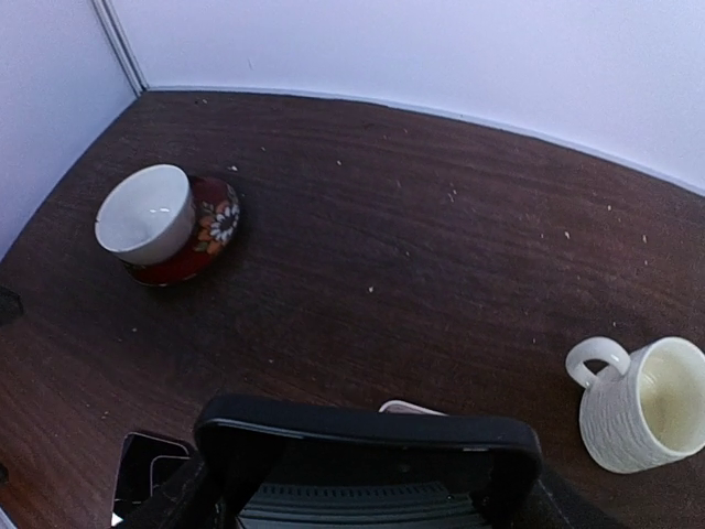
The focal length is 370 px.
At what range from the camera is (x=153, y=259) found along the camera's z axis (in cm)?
34.1

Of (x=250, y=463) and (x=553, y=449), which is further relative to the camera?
(x=553, y=449)

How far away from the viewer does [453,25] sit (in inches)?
15.79

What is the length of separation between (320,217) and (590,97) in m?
0.392

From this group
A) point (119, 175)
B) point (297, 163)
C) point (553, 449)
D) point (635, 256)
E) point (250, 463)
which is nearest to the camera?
point (250, 463)

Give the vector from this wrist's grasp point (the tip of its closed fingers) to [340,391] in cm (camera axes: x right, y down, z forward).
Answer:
(-1.6, 5.4, 20.8)

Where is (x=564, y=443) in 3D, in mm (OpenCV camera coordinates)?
(174, 152, 256)

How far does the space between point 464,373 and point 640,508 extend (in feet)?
0.710

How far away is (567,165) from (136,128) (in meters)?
0.687

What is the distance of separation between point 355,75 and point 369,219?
26.5 centimetres

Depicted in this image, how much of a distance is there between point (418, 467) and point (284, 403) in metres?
0.028

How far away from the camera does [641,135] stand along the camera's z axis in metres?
0.401

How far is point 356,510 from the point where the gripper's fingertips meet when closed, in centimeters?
2.0

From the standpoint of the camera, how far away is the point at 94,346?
332mm

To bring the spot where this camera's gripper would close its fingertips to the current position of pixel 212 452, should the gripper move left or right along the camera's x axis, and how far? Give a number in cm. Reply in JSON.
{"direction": "left", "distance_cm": 3.2}

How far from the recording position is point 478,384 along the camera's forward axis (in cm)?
29.3

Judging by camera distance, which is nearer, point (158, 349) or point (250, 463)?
point (250, 463)

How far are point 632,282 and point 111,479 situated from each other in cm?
56.4

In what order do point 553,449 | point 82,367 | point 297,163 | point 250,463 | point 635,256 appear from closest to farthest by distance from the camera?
1. point 250,463
2. point 553,449
3. point 82,367
4. point 635,256
5. point 297,163

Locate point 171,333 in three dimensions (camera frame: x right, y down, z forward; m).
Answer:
(-0.187, 0.071, 0.338)

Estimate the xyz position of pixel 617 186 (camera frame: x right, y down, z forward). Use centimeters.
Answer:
(34.0, -9.9, 40.2)

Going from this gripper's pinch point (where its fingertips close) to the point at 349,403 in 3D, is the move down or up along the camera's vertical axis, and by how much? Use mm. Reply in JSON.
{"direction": "down", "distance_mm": 62}

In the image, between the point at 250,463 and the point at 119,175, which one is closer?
the point at 250,463

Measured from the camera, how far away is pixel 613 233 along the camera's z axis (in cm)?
36.4

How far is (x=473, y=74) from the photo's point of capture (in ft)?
1.470

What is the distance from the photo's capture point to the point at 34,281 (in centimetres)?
38.8

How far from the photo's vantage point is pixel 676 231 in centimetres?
35.8
